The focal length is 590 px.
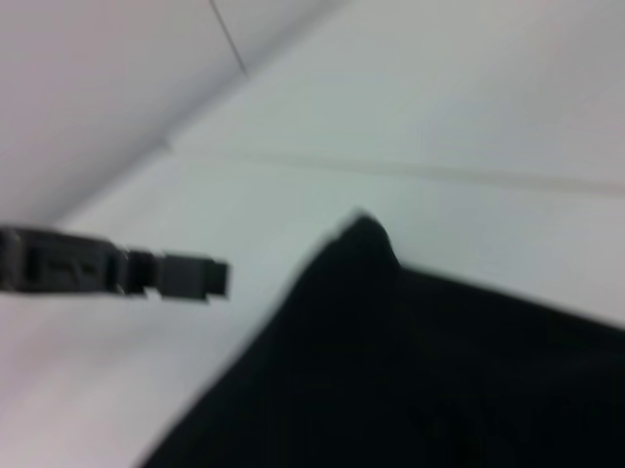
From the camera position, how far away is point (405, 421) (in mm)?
278

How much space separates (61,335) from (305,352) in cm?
23.6

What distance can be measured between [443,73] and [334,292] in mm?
303

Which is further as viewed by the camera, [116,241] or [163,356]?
[116,241]

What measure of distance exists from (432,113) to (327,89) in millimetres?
173

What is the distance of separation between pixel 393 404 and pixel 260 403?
7.5 cm

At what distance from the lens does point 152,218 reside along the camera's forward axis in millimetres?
569

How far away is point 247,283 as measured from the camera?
422 millimetres

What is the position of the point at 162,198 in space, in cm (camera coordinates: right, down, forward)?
(-15.7, -3.8, 59.8)

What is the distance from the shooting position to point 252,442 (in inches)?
11.89

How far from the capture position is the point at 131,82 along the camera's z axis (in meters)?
0.745

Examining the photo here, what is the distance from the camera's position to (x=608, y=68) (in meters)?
0.459

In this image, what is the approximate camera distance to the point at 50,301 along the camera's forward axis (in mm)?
518

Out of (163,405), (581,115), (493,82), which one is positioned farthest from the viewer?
(493,82)

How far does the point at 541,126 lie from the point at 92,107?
1.732 ft

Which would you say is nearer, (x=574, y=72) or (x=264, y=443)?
(x=264, y=443)

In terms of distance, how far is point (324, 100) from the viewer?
0.631 m

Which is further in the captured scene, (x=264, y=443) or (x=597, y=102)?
(x=597, y=102)

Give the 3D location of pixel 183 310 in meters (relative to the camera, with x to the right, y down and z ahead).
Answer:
(-0.097, 0.053, 0.427)

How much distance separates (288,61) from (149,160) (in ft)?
0.747

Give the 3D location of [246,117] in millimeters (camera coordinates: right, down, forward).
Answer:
(-82, -138, 684)

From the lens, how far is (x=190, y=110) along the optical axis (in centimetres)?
80.6

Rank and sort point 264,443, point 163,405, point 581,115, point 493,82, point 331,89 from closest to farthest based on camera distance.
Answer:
point 264,443, point 163,405, point 581,115, point 493,82, point 331,89
